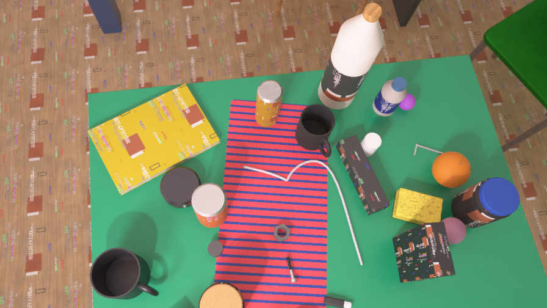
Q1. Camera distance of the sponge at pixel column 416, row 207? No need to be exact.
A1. Approximately 94 cm.

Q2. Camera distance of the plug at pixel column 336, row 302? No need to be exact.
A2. Approximately 88 cm.

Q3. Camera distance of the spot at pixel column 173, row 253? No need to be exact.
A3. Approximately 90 cm.

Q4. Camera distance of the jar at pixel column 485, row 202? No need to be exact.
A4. Approximately 85 cm.

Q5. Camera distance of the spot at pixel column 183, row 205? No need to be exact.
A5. Approximately 90 cm.

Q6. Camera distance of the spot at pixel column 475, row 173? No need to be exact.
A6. Approximately 101 cm.

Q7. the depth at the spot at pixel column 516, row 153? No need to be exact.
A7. Approximately 201 cm.

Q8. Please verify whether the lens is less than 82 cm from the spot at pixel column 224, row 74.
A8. No.

